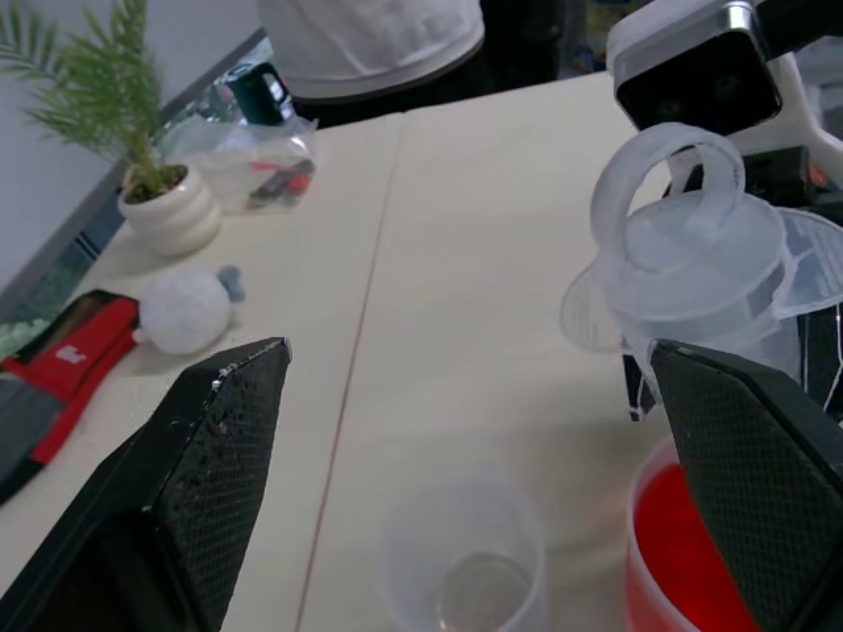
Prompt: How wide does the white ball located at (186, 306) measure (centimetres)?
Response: Around 7.7 cm

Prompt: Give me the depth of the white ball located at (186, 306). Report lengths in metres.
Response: Around 0.444 m

